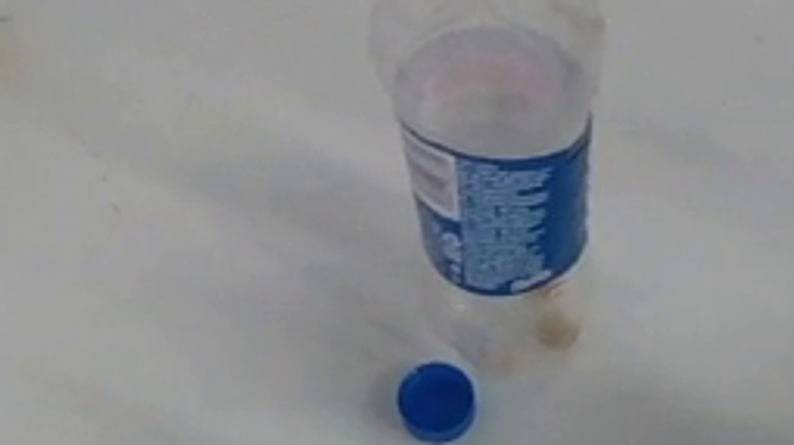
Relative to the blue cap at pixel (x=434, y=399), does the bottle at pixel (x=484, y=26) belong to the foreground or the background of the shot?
The foreground
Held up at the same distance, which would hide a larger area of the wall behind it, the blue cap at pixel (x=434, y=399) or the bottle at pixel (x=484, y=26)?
The bottle
